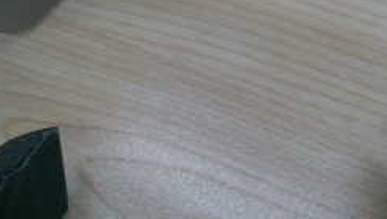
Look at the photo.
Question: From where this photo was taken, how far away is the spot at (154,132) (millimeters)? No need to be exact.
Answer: 139

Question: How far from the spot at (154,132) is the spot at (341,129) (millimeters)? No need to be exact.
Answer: 75

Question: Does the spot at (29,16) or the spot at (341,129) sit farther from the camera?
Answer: spot at (29,16)

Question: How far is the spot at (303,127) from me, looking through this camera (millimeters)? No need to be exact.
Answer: 137

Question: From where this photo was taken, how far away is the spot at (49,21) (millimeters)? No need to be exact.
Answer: 171

